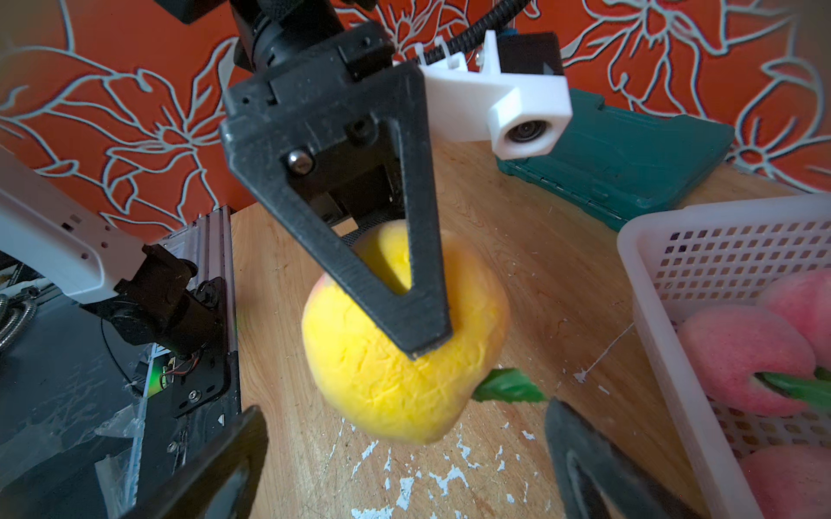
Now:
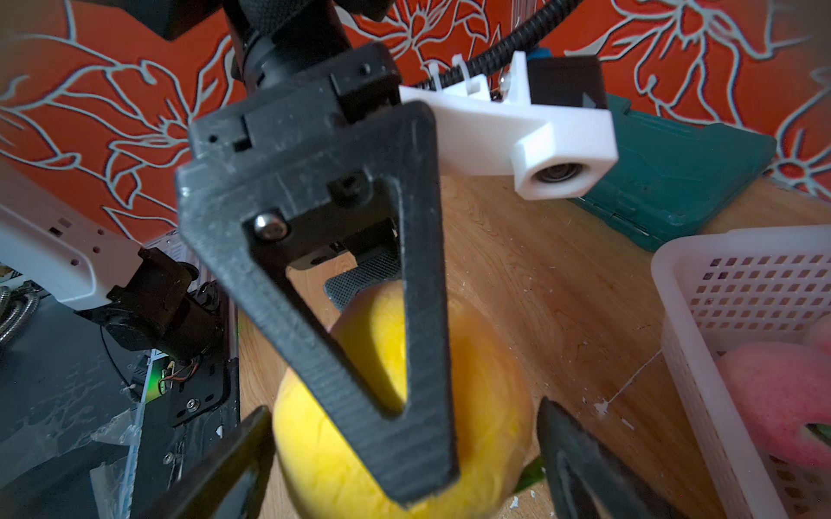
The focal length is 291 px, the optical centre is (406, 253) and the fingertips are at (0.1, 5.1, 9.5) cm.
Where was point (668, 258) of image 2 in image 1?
[631, 234]
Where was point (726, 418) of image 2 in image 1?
[682, 372]
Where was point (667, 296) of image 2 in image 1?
[631, 268]
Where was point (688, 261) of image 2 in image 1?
[650, 235]
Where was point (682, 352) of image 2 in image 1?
[644, 315]
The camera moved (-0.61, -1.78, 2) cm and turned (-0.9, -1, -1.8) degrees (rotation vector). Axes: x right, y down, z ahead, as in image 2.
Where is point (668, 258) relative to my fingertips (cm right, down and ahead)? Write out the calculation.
Match in image 1: (631, 234)
Lens distortion: small
Without the rotation = (631, 234) rotated by (0.9, 1, 1.8) degrees = (640, 236)
Parallax in x = 640 - 668 = -28 px
Pixels from centre = 640 - 406 = 234 px
Depth = (focal length * move right - pixels from centre * move ahead) / parallax = (291 * (-0.61) - 234 * 2) / (-28) = (-177.51 - 468) / (-28) = -645.51 / (-28) = 23.1 cm
Right of the camera = (x - centre x) * depth / focal length = (668 - 406) * 23.1 / 291 = 20.8 cm
Down from the camera = (y - centre y) * depth / focal length = (258 - 253) * 23.1 / 291 = 0.4 cm
Offset = (right, down, depth) - fingertips = (20.8, 0.4, 23.1) - (0.1, 5.1, 9.5) = (20.7, -4.7, 13.6) cm
Would closing now pinch that exact spot? no
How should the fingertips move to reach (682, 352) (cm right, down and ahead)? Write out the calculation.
Match in image 1: (644, 315)
Lens distortion: small
Without the rotation = (644, 315) rotated by (0.9, 1, 1.8) degrees = (650, 319)
Parallax in y = 319 - 352 = -33 px
Pixels from centre = 319 - 253 = 66 px
Depth = (focal length * move down - pixels from centre * move ahead) / parallax = (291 * (-1.78) - 66 * 2) / (-33) = (-517.98 - 132) / (-33) = -649.98 / (-33) = 19.7 cm
Right of the camera ~ 18.7 cm
Down from the camera ~ 6.3 cm
Offset = (right, down, depth) - fingertips = (18.7, 6.3, 19.7) - (0.1, 5.1, 9.5) = (18.6, 1.2, 10.2) cm
Would closing now pinch that exact spot? no
